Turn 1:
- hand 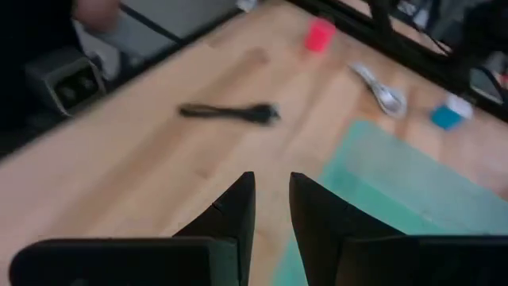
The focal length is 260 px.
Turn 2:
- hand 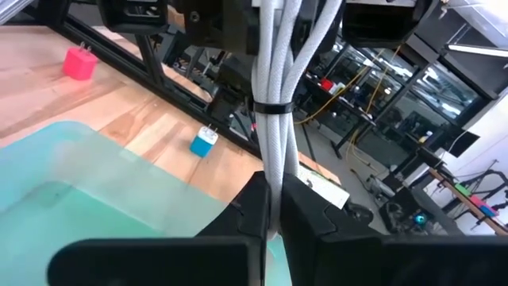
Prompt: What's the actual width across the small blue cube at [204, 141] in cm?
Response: 3.4 cm

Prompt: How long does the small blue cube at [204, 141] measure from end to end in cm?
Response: 5.1 cm

